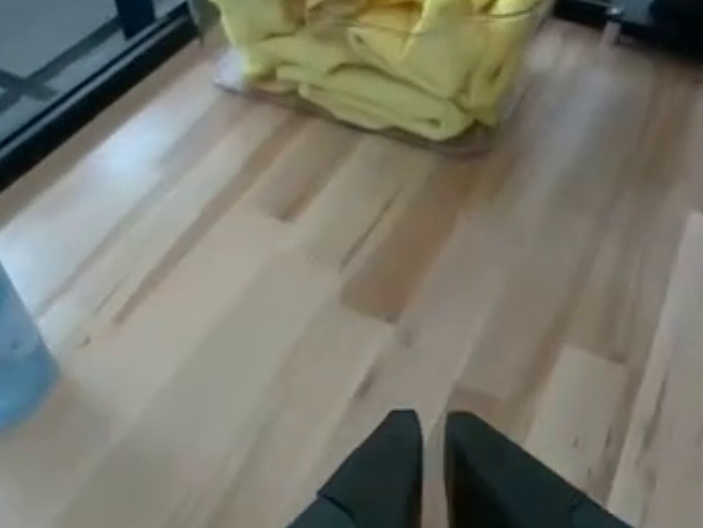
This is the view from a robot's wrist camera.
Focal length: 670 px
On the horizontal axis of the image, the yellow microfiber towel located at (357,93) is positioned relative to the gripper on the left.
The vertical direction in the image that takes the gripper toward the yellow microfiber towel located at (357,93) is up.
